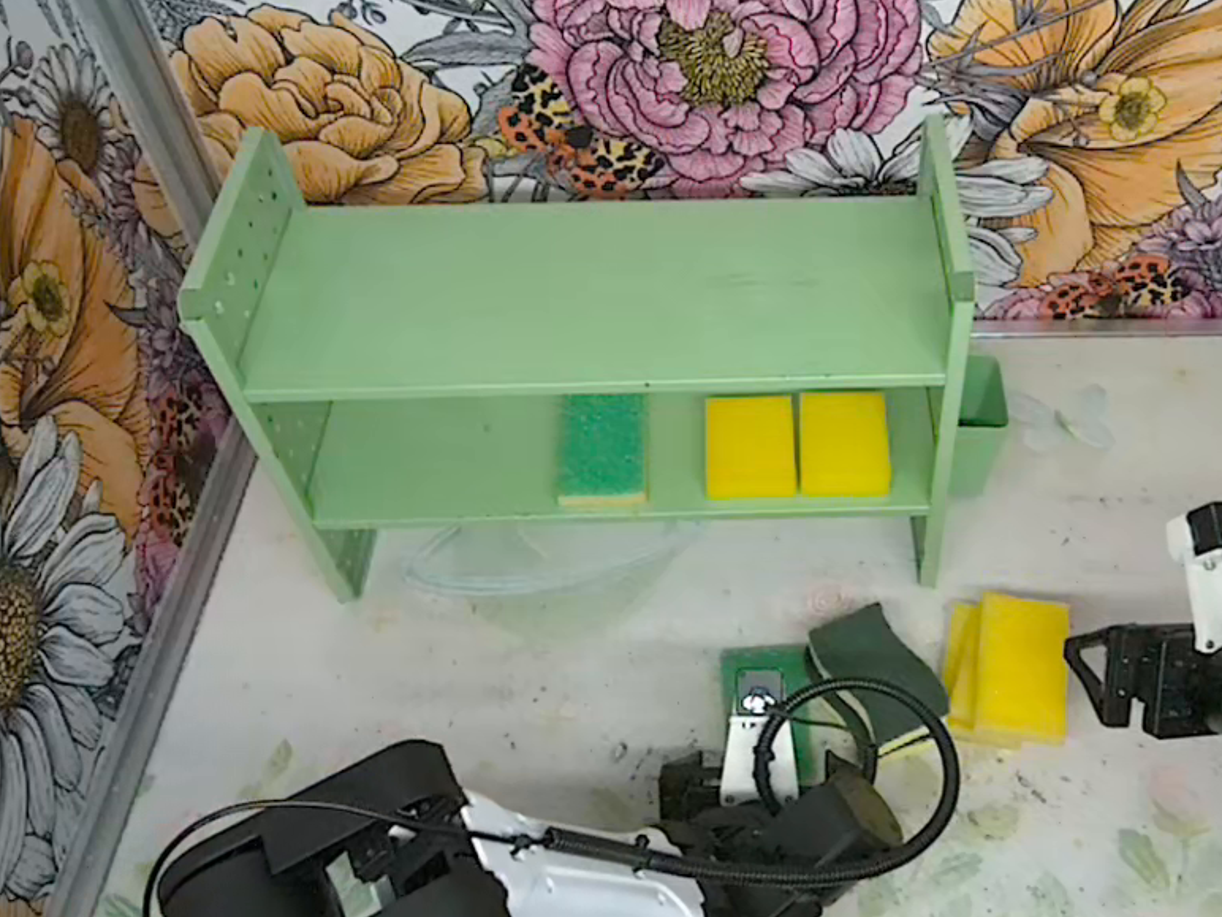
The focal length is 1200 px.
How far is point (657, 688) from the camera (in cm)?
98.5
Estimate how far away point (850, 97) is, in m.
1.085
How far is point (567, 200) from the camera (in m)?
1.172
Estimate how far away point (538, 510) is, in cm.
94.1
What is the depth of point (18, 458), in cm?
88.7
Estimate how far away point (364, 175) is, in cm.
114.5
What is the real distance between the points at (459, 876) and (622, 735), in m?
0.488
